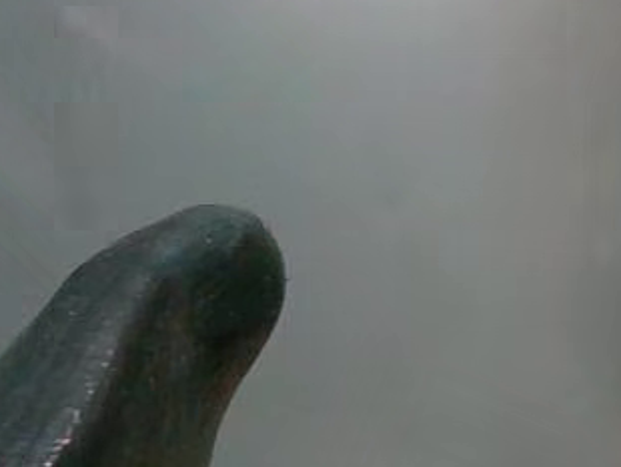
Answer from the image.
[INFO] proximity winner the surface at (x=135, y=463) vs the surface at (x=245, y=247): The surface at (x=135, y=463).
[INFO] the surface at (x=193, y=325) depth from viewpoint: 83 mm.
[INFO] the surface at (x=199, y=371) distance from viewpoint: 86 mm.
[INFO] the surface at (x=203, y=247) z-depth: 87 mm.
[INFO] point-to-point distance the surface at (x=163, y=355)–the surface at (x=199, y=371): 11 mm.
